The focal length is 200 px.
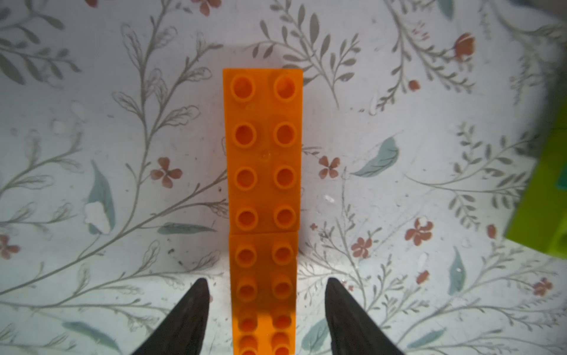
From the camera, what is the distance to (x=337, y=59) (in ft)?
0.305

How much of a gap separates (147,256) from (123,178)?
40 millimetres

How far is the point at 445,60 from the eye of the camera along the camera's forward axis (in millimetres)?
97

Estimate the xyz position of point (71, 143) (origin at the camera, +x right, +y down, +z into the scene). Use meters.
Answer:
(-0.092, -0.014, 0.092)

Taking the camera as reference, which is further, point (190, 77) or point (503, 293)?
point (503, 293)

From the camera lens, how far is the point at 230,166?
0.254 feet

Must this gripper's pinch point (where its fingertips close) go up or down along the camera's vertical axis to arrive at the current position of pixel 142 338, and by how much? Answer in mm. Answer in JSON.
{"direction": "down", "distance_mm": 36}

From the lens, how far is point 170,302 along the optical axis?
0.109m

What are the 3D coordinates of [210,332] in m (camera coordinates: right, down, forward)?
(-0.034, 0.085, 0.114)

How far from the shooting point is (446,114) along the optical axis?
0.101 meters

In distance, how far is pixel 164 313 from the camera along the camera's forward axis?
4.34 inches

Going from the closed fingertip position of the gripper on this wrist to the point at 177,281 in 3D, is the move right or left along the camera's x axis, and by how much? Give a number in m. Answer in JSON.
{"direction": "left", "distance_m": 0.050}

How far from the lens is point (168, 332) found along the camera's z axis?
2.49 inches

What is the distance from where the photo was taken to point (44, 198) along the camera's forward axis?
95mm

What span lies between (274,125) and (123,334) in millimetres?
136

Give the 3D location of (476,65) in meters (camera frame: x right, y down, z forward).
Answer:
(0.102, -0.051, 0.098)

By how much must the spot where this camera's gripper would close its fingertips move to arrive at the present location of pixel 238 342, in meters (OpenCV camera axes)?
(-0.014, 0.020, -0.005)

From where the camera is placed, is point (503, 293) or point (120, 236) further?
point (503, 293)

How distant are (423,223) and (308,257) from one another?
68 mm

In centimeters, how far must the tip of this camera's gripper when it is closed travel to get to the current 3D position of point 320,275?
3.4

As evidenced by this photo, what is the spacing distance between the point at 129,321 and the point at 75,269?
0.126 feet

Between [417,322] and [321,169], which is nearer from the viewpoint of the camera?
[321,169]

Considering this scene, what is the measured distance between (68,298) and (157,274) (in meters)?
0.048

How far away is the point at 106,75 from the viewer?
0.288 ft

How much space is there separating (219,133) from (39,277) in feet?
0.382
